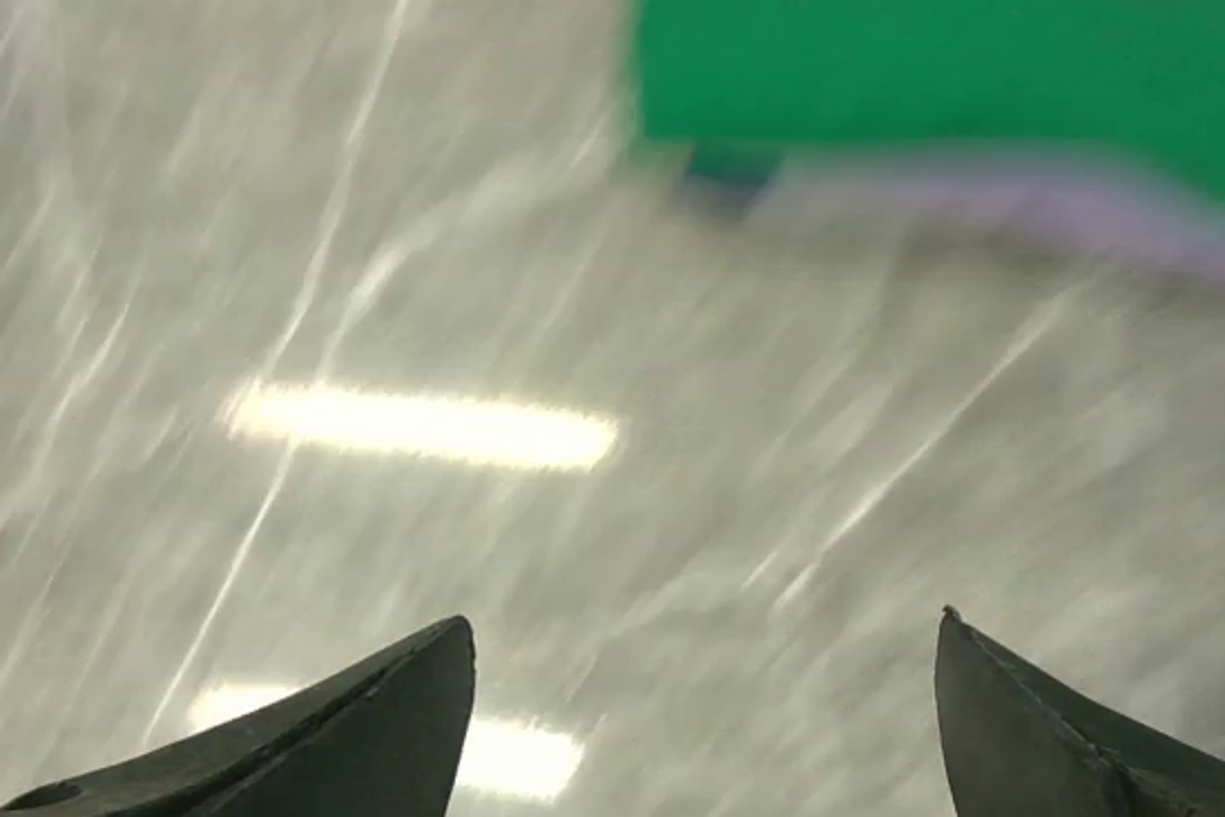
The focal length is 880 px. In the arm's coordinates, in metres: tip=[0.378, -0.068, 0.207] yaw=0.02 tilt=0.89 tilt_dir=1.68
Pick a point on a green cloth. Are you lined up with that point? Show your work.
Green cloth: pixel (1192, 88)
Where the gripper would land, going straight down: (783, 584)
Offset right in the picture ≈ 0.134 m
Offset up in the picture ≈ 0.160 m
Picture right, in the arm's axes = (cos(yaw), sin(yaw)) = (cos(0.02), sin(0.02)) = (1.000, 0.020)
Picture up, in the arm's axes = (-sin(yaw), cos(yaw)) = (-0.020, 1.000)
Move = offset right · picture right + offset up · picture up = 0.134 · (1.000, 0.020) + 0.160 · (-0.020, 1.000) = (0.131, 0.163) m
Goal = tip + move = (0.378, -0.068) + (0.131, 0.163) = (0.509, 0.095) m
Distance to move = √(0.131² + 0.163²) = 0.209 m
Lined up (within 0.02 m)? 0.209 ≥ 0.02, so no
